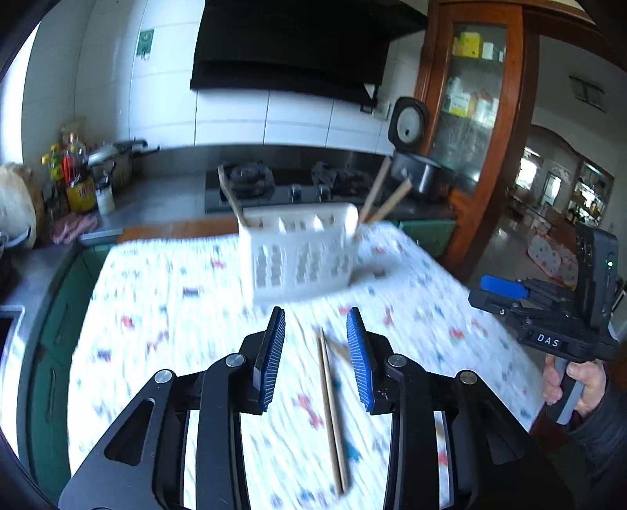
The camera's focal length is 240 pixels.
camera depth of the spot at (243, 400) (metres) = 0.062
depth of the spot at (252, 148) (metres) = 1.028
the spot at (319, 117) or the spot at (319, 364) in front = spot at (319, 364)
